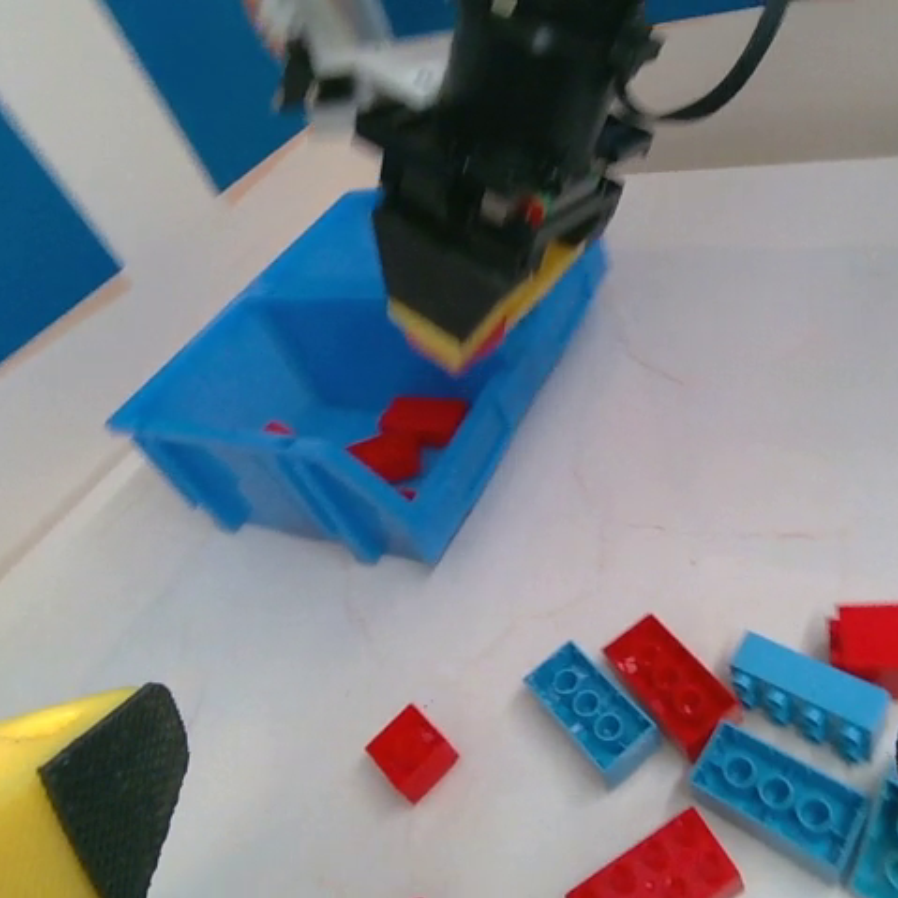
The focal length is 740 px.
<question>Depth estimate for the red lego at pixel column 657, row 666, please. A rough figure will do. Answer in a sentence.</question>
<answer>From where the picture was taken, the red lego at pixel column 657, row 666 is about 35 cm away.</answer>
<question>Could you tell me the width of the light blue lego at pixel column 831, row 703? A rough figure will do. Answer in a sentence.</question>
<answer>For the light blue lego at pixel column 831, row 703, the width is 3 cm.</answer>
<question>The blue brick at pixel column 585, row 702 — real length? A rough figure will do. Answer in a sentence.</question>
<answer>The true length of the blue brick at pixel column 585, row 702, not its pixel size, is 7 cm.</answer>
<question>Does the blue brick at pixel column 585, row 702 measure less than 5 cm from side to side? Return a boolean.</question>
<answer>True</answer>
